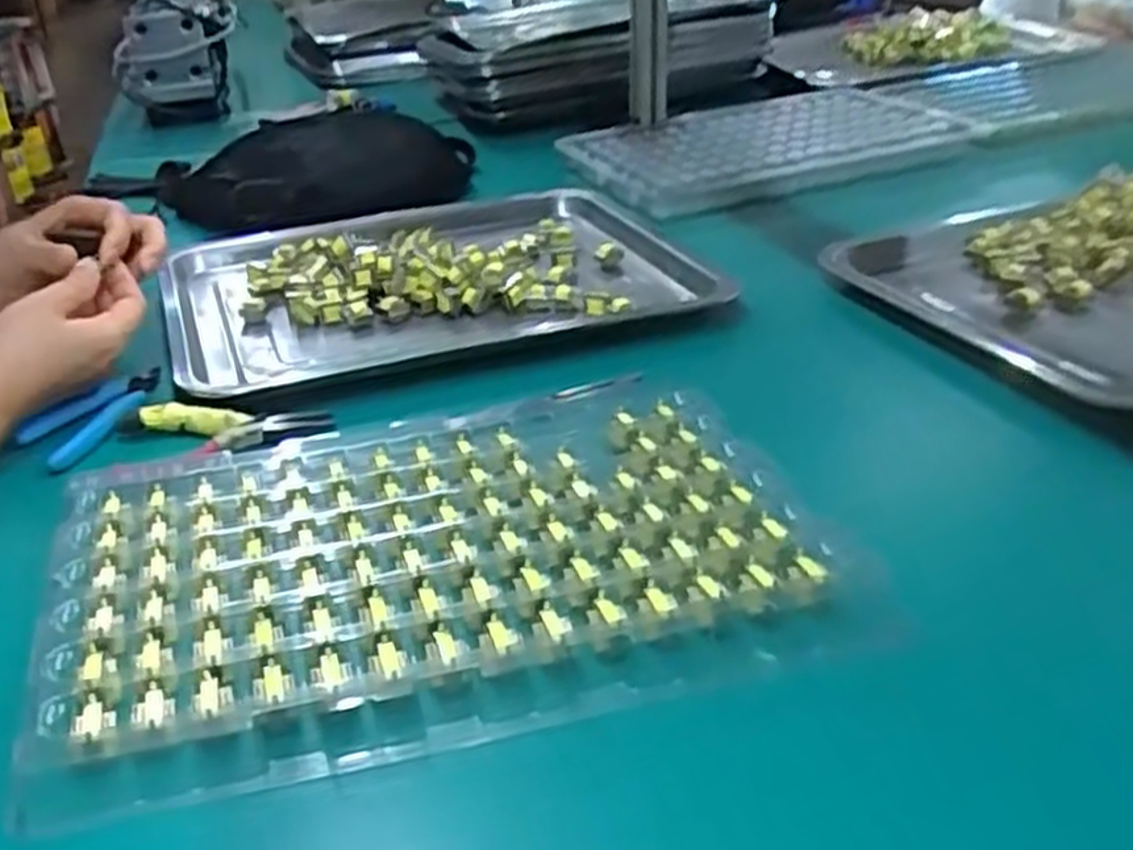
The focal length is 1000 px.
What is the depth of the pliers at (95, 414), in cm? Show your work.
Opposite edges: (14, 445), (160, 371)
Physical span across the line of sight ≈ 10.0 cm
Span in the image = √((160 - 14)² + (445 - 371)²) = 164 px
Depth = focal length · physical span / span in the image = 1000 · 10.0 / 164 = 61.0 cm
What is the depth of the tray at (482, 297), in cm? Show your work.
Opposite edges: (172, 381), (738, 289)
Physical span across the line of sight ≈ 43.9 cm
Span in the image = √((738 - 172)² + (381 - 289)²) = 573 px
Depth = focal length · physical span / span in the image = 1000 · 43.9 / 573 = 76.6 cm
